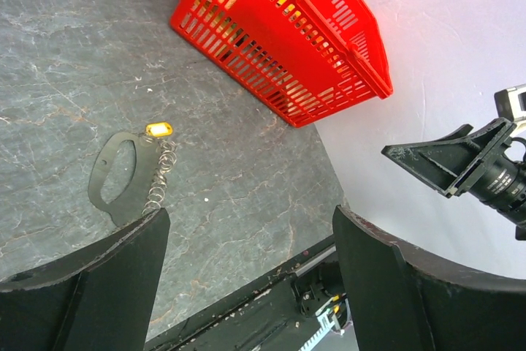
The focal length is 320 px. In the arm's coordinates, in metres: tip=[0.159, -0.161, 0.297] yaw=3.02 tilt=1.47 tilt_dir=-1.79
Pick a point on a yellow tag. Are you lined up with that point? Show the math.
Yellow tag: at (160, 129)
Where the gripper would land if lowered straight down: (68, 300)
Offset right in the picture ≈ 0.060 m
Offset up in the picture ≈ 0.261 m
Picture right, in the arm's axes = (cos(yaw), sin(yaw)) = (cos(3.02), sin(3.02)) = (-0.993, 0.121)
Picture up, in the arm's axes = (-sin(yaw), cos(yaw)) = (-0.121, -0.993)
Move = offset right * picture right + offset up * picture up = 0.060 * (-0.993, 0.121) + 0.261 * (-0.121, -0.993) = (-0.091, -0.252) m
Target = tip + move = (0.159, -0.161) + (-0.091, -0.252) = (0.068, -0.413) m
Length of the move = sqrt((-0.091)^2 + (-0.252)^2) = 0.268 m
Lined up (within 0.02 m)? 0.268 >= 0.02, so no
